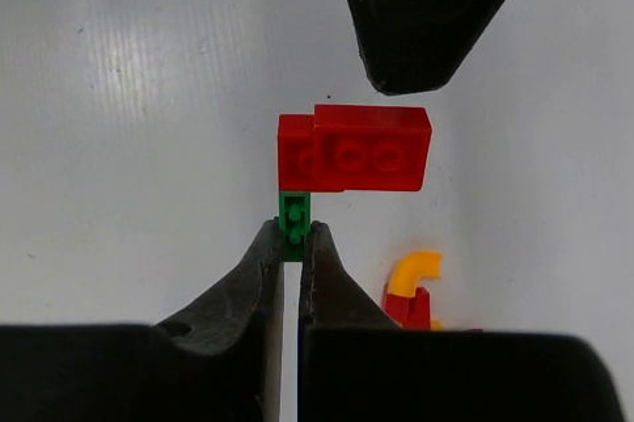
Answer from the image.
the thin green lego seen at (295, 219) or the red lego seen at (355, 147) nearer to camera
red lego
